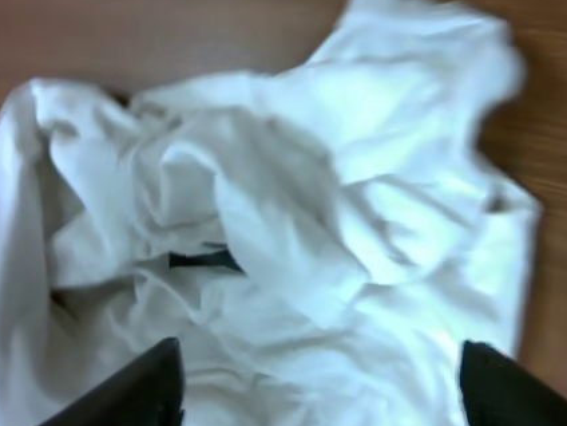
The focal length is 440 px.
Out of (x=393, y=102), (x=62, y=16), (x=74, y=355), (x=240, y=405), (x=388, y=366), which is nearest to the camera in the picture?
(x=393, y=102)

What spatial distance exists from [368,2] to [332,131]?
6.3cm

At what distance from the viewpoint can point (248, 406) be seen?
257mm

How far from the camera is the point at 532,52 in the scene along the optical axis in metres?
0.189

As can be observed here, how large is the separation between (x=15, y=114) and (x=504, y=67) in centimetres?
29.8

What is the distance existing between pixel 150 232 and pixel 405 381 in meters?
0.157

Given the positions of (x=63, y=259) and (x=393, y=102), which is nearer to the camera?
(x=393, y=102)

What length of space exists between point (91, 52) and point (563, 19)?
289mm

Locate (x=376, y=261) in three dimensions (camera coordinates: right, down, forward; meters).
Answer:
(0.045, 0.024, 0.208)

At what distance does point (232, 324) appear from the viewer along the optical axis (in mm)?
276

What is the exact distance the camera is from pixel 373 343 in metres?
0.230

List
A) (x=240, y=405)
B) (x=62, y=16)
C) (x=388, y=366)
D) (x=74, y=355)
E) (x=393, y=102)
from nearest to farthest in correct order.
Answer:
(x=393, y=102), (x=388, y=366), (x=240, y=405), (x=74, y=355), (x=62, y=16)

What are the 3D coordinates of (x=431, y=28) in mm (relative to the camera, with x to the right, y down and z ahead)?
(66, -82, 184)

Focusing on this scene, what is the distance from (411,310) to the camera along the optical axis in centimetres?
21.3

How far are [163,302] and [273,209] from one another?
0.113 m

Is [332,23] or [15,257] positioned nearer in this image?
[332,23]

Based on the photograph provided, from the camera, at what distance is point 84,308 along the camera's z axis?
0.967 ft

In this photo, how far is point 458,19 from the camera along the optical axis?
0.180 metres

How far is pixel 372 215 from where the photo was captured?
0.212 meters

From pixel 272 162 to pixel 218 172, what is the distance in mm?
26

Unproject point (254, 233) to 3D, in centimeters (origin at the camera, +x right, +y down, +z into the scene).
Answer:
(-1.3, 1.0, 20.9)

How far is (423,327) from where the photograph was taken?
21.2 centimetres
